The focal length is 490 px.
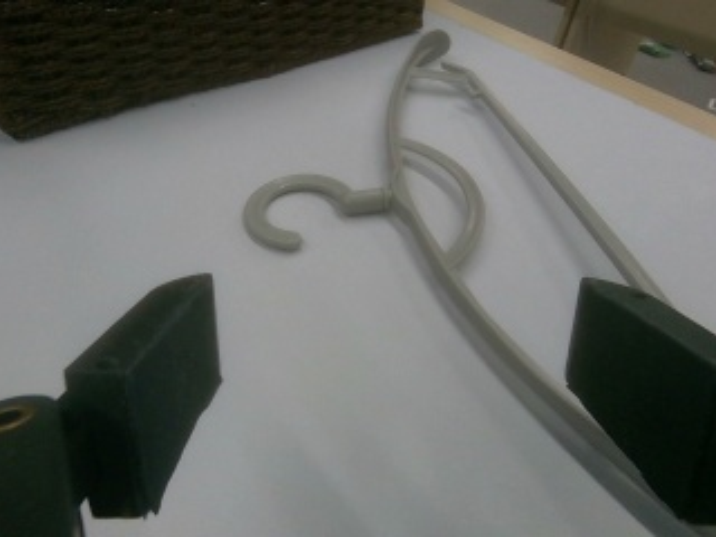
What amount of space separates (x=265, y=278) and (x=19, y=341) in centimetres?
11.2

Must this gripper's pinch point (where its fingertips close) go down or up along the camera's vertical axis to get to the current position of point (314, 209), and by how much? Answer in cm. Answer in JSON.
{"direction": "up", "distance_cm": 4.1}

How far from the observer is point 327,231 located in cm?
27.3

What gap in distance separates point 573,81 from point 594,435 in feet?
1.132

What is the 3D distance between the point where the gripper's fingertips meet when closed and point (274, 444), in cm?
10.5

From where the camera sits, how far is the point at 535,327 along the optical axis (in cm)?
23.6

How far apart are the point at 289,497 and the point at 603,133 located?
1.120ft

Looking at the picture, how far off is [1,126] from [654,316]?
0.371m

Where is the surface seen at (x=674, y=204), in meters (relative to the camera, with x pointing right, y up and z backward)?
(0.202, 0.041, -0.313)

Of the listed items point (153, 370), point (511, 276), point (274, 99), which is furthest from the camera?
point (274, 99)

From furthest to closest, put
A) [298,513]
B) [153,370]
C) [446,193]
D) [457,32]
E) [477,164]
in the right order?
[457,32] → [477,164] → [446,193] → [298,513] → [153,370]

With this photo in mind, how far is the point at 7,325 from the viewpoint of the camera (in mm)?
216

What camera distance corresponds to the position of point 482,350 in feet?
0.736

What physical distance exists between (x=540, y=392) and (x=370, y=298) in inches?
3.45

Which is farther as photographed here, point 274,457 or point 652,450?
point 274,457

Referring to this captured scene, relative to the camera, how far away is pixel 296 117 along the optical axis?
35.6 cm

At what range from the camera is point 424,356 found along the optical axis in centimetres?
22.0

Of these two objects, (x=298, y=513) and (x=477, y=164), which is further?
(x=477, y=164)

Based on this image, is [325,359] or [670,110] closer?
[325,359]

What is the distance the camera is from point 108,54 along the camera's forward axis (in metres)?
0.315

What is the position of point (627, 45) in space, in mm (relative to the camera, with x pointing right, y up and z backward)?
(1054, 871, -1910)

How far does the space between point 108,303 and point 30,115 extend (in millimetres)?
165

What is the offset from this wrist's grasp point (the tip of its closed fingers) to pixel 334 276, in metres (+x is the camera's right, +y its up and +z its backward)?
(-0.019, 0.003, -0.138)

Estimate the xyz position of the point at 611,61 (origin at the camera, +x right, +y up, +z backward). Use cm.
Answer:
(100.1, 81.7, -192.7)

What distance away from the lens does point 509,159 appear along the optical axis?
0.336 meters

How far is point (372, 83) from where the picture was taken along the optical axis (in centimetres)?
40.1

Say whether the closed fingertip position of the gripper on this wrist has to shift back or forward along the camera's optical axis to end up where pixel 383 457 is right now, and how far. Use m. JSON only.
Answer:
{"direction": "forward", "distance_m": 0.074}
